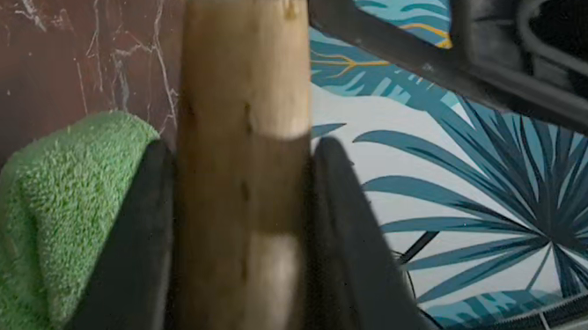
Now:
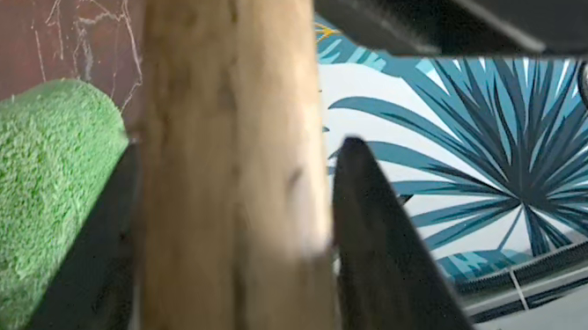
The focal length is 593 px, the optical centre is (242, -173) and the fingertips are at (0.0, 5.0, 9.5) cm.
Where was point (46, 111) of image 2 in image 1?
[100, 142]
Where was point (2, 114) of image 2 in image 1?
[61, 145]
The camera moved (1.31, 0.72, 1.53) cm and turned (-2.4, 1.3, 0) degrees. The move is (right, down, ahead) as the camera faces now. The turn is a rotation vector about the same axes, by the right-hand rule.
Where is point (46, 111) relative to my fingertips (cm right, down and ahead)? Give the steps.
In image 1: (100, 142)
Lens distortion: small
Without the rotation = (100, 142) rotated by (2.4, -1.3, 0) degrees = (89, 112)
Shift in x = 89 - 46 = 43 px
Pixels from centre = 89 - 242 = -153 px
Depth = (focal length · move right - pixels from centre · move ahead) / shift = (593 · 1.31 - (-153) · 1.53) / 43 = (776.83 - (-234.09)) / 43 = 1010.92 / 43 = 23.5 cm
Right of the camera ≈ -7.8 cm
Down from the camera ≈ 10.6 cm
From the fingertips = (right, down, depth) - fingertips = (-7.8, 10.6, 23.5) - (0.0, 5.0, 9.5) = (-7.8, 5.6, 14.0) cm
Would closing now pinch that exact spot? no
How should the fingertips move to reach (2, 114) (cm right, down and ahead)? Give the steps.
In image 1: (61, 145)
Lens distortion: small
Without the rotation = (61, 145) rotated by (2.4, -1.3, 0) degrees = (50, 116)
Shift in x = 50 - 2 = 48 px
Pixels from centre = 50 - 242 = -192 px
Depth = (focal length · move right - pixels from centre · move ahead) / shift = (593 · 1.31 - (-192) · 1.53) / 48 = (776.83 - (-293.76)) / 48 = 1070.59 / 48 = 22.3 cm
Right of the camera ≈ -9.1 cm
Down from the camera ≈ 10.2 cm
From the fingertips = (right, down, depth) - fingertips = (-9.1, 10.2, 22.3) - (0.0, 5.0, 9.5) = (-9.1, 5.2, 12.8) cm
Would closing now pinch that exact spot? no
